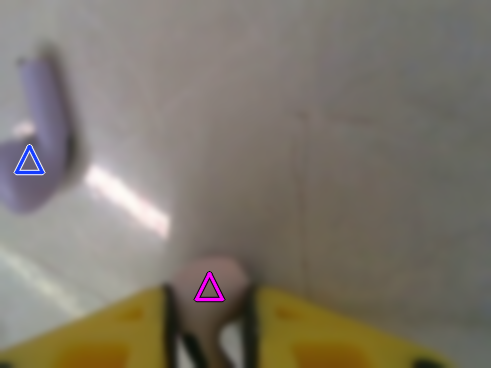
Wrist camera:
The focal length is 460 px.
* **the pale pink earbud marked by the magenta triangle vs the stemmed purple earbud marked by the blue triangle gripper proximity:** The pale pink earbud
